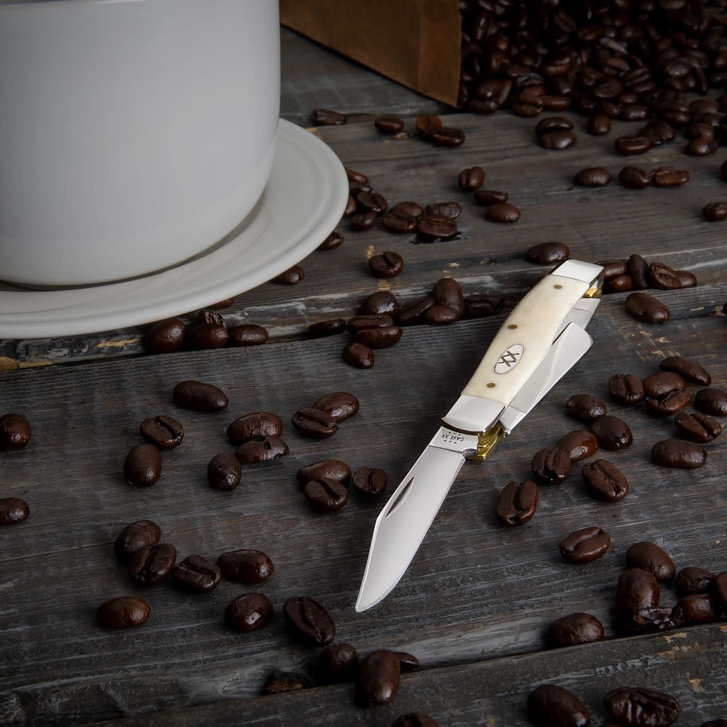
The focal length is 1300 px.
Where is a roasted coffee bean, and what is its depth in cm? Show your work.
Location: (575, 630)
Edges: (547, 633), (603, 627)
Apparent size = √((603 − 547)² + (633 − 627)²) = 56 px
Actual size ≈ 1.2 cm
Distance = focal length × actual size ÷ apparent size = 1300 × 1.2 ÷ 56 = 27.9 cm
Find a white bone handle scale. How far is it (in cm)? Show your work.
Location: (521, 346)
Edges: (458, 429), (582, 263)
Apparent size = √((582 − 458)² + (429 − 263)²) = 207 px
Actual size ≈ 5.1 cm
Distance = focal length × actual size ÷ apparent size = 1300 × 5.1 ÷ 207 = 32.0 cm
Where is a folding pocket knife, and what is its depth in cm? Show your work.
Location: (486, 411)
Edges: (356, 606), (591, 266)
Apparent size = √((591 − 356)² + (606 − 266)²) = 413 px
Actual size ≈ 9.9 cm
Distance = focal length × actual size ÷ apparent size = 1300 × 9.9 ÷ 413 = 31.2 cm
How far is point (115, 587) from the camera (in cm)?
28.6
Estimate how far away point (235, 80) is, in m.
0.317
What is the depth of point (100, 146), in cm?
30.2
